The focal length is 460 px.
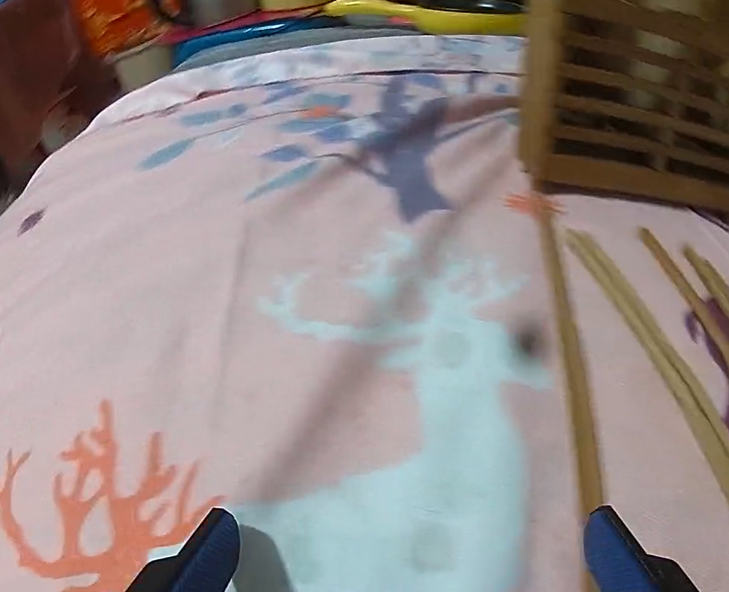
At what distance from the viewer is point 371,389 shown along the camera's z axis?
147 mm

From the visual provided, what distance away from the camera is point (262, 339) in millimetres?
166

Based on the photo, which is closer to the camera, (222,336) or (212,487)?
(212,487)

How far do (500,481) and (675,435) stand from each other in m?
0.07

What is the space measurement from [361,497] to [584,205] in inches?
7.30

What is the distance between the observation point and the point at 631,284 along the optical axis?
17.6 centimetres

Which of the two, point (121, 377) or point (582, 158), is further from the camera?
point (582, 158)

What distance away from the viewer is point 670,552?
0.318ft

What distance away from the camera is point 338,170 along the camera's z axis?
0.24 m

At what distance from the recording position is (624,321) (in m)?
0.16

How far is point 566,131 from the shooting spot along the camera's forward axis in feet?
0.68

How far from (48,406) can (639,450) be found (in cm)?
22.3

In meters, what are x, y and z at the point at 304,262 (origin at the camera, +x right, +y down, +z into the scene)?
(-0.025, -0.015, 0.194)

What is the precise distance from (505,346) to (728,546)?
4.16 inches

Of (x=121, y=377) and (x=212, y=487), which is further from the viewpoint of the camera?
(x=121, y=377)

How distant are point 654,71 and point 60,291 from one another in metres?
0.32

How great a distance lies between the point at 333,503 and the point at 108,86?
90.16 inches

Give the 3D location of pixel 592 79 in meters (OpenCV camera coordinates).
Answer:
(0.104, -0.111, 0.185)

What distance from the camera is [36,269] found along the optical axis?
0.741 feet

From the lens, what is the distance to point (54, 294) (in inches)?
8.07

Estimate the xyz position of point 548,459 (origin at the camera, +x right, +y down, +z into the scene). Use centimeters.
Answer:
(5.5, 4.8, 12.4)

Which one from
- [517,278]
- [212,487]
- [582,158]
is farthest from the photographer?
[582,158]

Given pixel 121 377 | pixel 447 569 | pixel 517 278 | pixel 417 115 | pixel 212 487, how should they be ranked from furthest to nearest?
pixel 417 115, pixel 517 278, pixel 121 377, pixel 212 487, pixel 447 569
